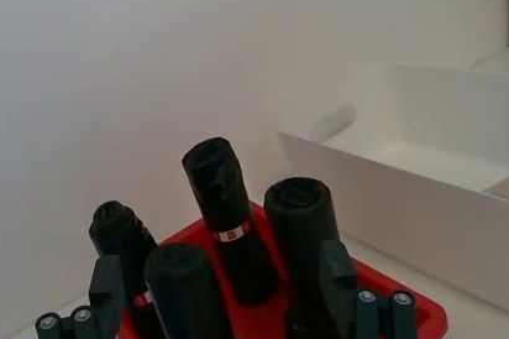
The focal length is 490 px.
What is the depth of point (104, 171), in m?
0.529
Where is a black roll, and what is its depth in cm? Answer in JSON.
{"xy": [178, 271], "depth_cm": 27.1}
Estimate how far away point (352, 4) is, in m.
0.661
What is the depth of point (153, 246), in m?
0.367
